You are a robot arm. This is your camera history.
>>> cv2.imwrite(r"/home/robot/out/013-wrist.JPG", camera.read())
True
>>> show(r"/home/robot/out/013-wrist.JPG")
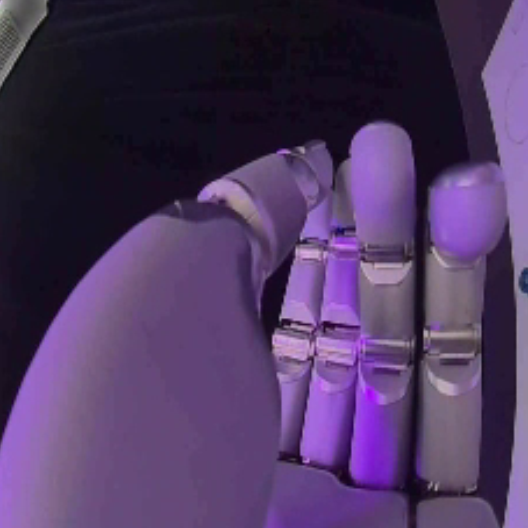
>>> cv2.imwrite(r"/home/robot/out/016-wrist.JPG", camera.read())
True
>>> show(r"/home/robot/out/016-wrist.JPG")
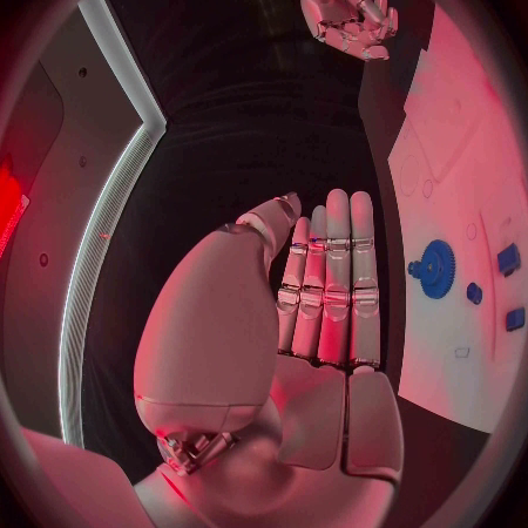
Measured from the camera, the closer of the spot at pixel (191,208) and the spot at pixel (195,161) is the spot at pixel (191,208).
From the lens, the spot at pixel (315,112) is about thirty-four inches away.
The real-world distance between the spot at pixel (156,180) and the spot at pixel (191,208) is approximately twenty-one inches.
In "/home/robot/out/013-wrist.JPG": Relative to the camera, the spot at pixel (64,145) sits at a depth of thirty-three inches.
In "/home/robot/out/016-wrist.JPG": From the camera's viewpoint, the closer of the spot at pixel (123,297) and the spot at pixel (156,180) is the spot at pixel (123,297).
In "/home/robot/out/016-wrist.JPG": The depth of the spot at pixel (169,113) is forty-nine inches.
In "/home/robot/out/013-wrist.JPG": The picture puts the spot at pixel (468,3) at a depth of fourteen inches.
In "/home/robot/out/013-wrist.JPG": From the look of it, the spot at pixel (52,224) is twenty-nine inches from the camera.
